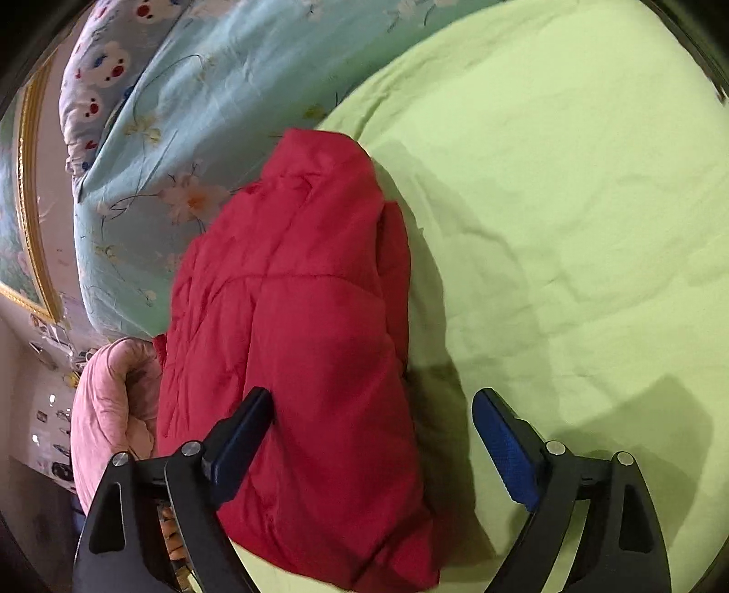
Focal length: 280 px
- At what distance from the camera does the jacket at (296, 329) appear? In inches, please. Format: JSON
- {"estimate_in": 4}
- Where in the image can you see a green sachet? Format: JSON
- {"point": null}
